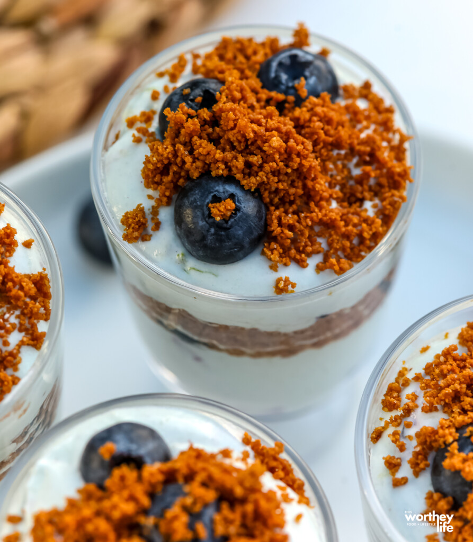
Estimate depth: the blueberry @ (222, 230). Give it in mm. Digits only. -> 178
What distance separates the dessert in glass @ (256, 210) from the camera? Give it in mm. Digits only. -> 180
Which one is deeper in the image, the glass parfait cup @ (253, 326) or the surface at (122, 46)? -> surface at (122, 46)
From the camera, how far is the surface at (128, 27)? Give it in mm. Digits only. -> 255
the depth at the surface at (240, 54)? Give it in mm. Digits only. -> 203
